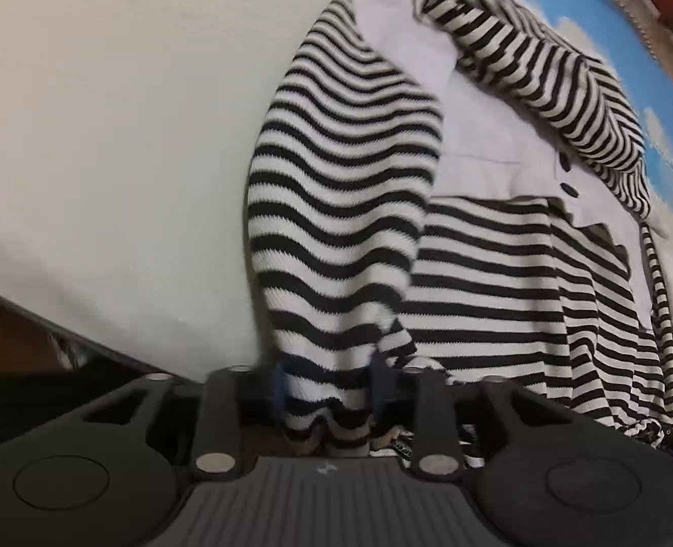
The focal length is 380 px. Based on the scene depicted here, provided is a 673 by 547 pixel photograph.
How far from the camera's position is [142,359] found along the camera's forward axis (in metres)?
0.16

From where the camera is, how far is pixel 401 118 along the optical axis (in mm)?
209

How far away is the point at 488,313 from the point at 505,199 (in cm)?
8.6

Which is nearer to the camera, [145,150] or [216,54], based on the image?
[145,150]

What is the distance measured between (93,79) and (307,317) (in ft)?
0.63

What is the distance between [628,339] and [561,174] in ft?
0.58

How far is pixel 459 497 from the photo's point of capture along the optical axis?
5.2 centimetres

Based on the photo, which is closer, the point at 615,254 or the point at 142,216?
the point at 142,216

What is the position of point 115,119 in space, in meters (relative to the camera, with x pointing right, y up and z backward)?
(-0.125, 0.086, -0.175)

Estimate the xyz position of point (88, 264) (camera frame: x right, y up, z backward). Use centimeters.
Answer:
(-12.2, 0.4, -15.8)

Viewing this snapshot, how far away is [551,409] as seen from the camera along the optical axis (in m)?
0.08

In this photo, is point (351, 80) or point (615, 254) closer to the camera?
point (351, 80)

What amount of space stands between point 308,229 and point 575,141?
28.7 cm

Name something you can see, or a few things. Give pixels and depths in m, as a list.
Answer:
- cream cloth (86, 100): 0.169 m
- plain white panel (488, 125): 0.266 m

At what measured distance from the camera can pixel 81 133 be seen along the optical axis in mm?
165

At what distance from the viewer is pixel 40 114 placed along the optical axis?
156mm

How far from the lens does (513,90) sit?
0.893 feet

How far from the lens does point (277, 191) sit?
0.568ft
